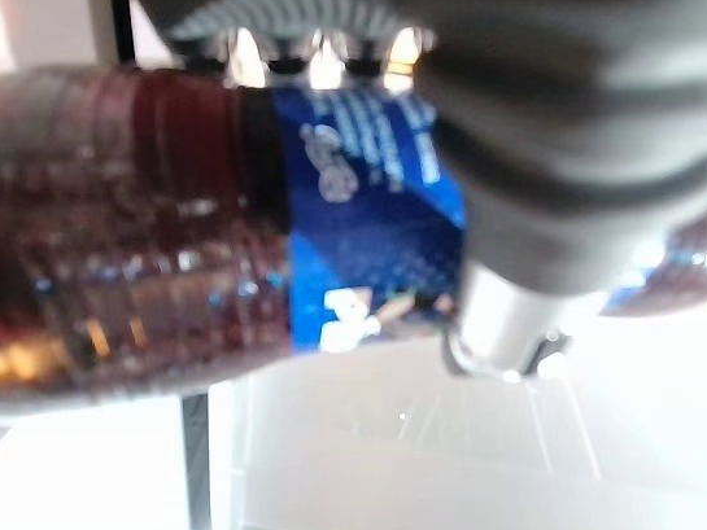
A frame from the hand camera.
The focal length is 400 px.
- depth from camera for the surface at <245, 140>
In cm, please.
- 7.9 cm
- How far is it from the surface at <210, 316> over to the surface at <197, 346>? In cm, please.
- 0.7 cm
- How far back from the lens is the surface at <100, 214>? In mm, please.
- 68 mm
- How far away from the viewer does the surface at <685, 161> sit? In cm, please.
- 5.1 cm
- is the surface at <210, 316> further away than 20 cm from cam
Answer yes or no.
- no
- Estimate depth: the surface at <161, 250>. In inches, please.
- 2.8 in
